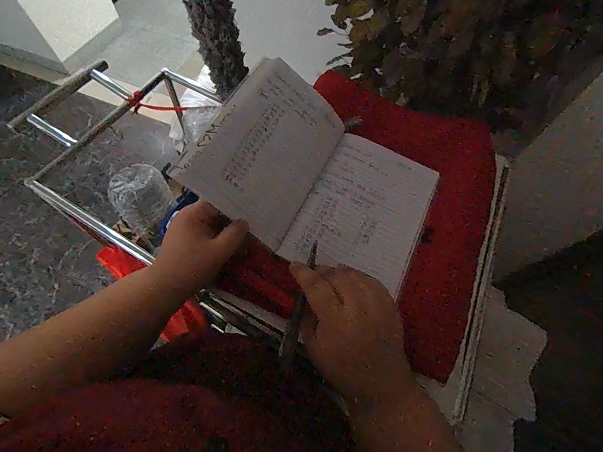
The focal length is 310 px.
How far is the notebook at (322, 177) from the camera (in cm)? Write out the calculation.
Edges: (216, 114), (412, 255)
Physical size ≈ 29.2 cm
Size in pixels = √((412 − 216)² + (255 − 114)²) = 241 px
Distance = focal length × physical size / size in pixels = 310 × 29.2 / 241 = 37.6 cm
